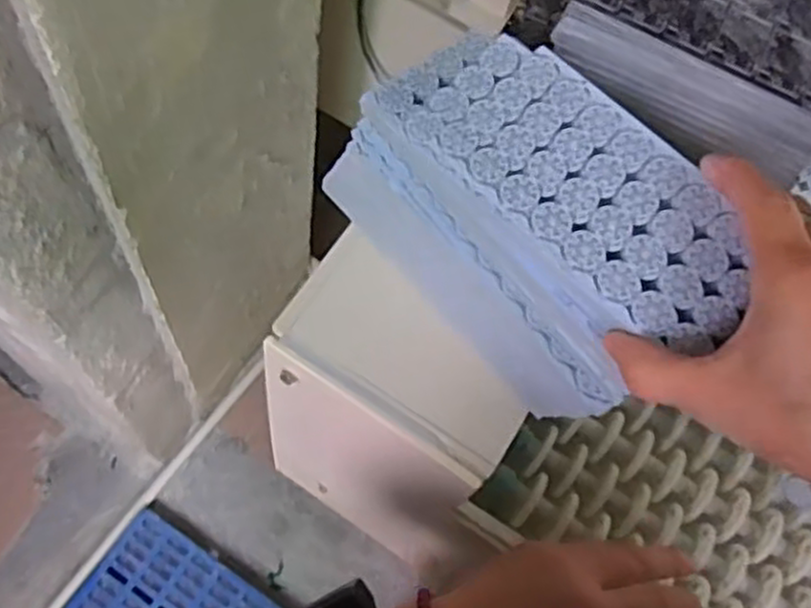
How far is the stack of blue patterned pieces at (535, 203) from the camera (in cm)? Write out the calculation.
Opposite edges: (432, 56), (709, 351)
Actual size ≈ 21.5 cm
Size in pixels = √((709 − 432)² + (351 − 56)²) = 405 px
Focal length ≈ 760 px
Distance from the camera = focal length × actual size / size in pixels = 760 × 21.5 / 405 = 40.3 cm
